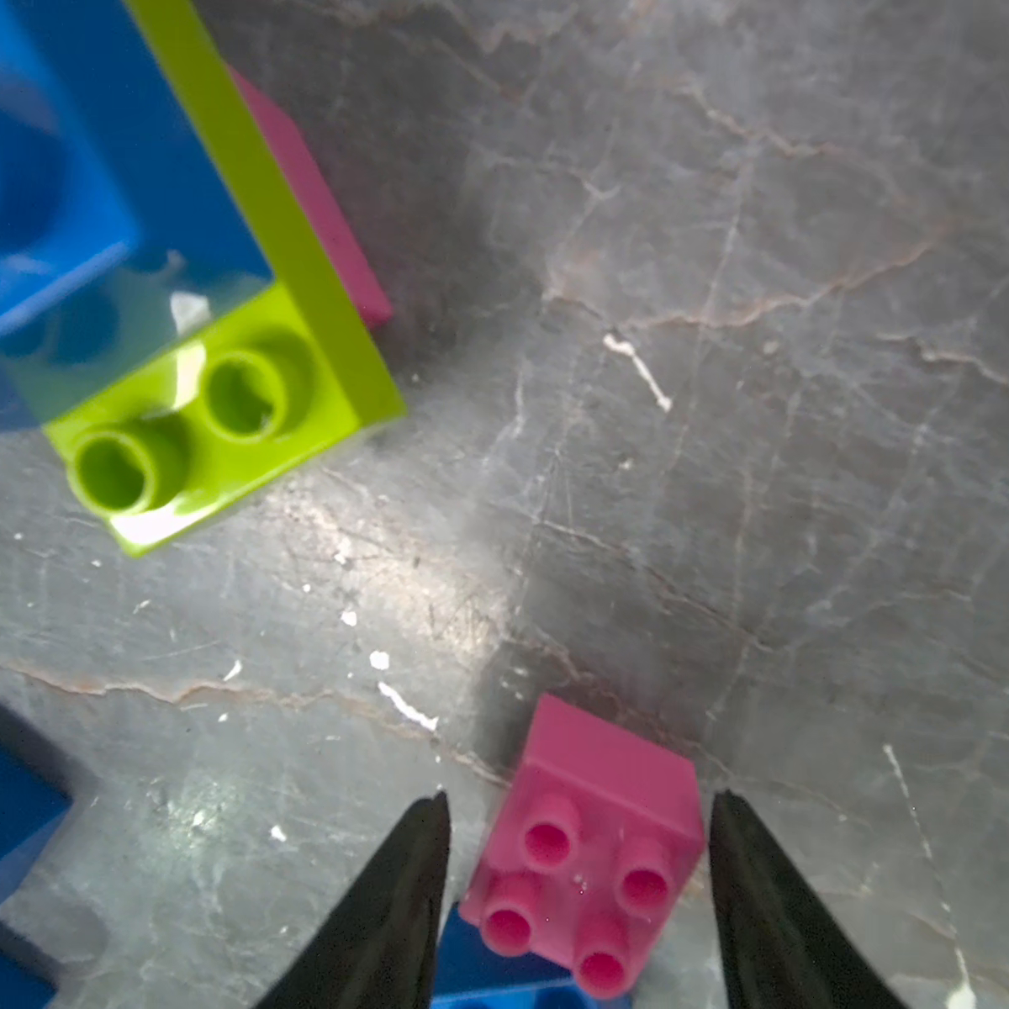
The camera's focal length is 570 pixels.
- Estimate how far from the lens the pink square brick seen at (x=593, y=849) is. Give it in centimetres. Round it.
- Approximately 9 centimetres.
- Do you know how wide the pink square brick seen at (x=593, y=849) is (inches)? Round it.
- Somewhere near 1 inch.
